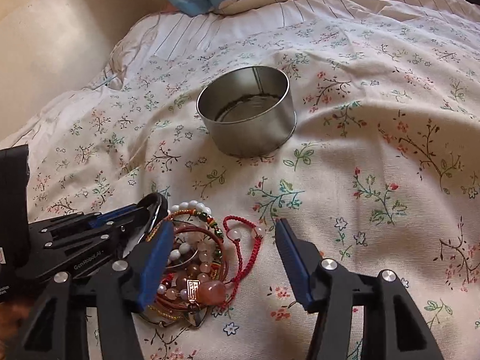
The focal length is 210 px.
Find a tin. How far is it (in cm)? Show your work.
Position in the image: (254, 137)
Opposite edges: (202, 122), (293, 103)
Size in pixels = √((293 − 202)² + (122 − 103)²) = 93 px
Actual size ≈ 8.8 cm
Distance from the camera = focal length × actual size ÷ size in pixels = 210 × 8.8 ÷ 93 = 19.9 cm
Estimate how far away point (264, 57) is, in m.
0.320
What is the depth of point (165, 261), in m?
0.095
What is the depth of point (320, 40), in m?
0.296
